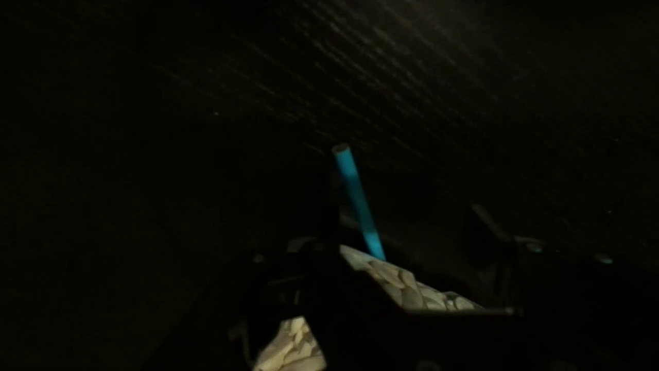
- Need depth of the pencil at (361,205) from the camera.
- About 17.4 cm.
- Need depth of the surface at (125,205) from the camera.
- About 15.9 cm.
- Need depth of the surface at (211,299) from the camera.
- About 9.8 cm.
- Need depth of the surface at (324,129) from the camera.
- About 15.4 cm.
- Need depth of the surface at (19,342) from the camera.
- About 19.6 cm.
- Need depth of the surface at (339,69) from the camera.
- About 14.1 cm.
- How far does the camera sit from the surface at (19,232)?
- I'd say 15.9 cm.
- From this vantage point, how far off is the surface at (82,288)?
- Close to 18.2 cm.
